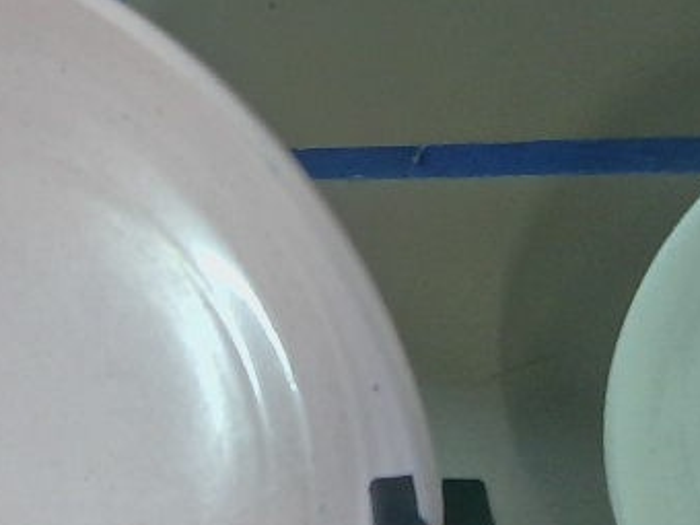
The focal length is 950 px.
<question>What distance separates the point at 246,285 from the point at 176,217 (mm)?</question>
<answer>17 millimeters</answer>
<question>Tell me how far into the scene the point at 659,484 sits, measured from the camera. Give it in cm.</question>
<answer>26.4 centimeters</answer>
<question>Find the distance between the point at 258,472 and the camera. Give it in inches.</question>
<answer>7.1 inches</answer>
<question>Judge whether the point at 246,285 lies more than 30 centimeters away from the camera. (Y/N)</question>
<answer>N</answer>
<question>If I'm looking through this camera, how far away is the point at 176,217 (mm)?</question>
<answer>169 millimeters</answer>
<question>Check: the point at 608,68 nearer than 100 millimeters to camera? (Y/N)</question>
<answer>N</answer>
